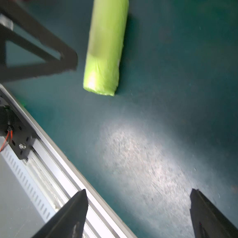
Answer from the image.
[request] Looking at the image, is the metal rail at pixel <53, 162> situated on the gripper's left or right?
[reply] Left.
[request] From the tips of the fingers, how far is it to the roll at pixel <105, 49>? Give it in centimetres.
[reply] 18 cm.
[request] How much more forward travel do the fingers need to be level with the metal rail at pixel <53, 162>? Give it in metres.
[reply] 0.15 m.
